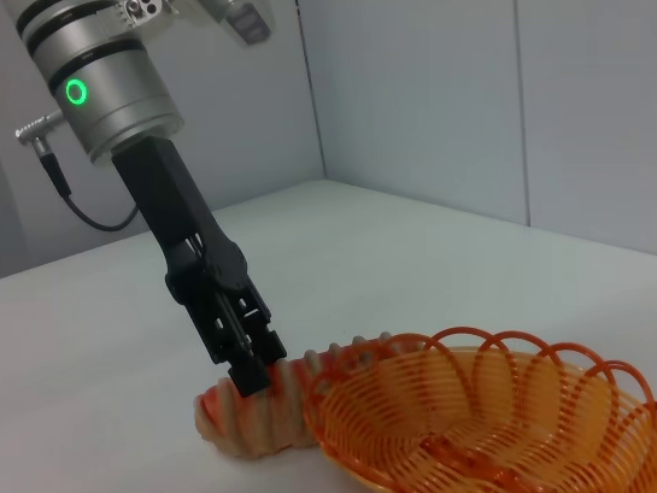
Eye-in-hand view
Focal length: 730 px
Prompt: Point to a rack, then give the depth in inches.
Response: Not in this picture.

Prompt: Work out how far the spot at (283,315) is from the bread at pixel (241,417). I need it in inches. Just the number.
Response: 8.2

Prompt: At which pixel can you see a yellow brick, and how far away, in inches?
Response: Not in this picture.

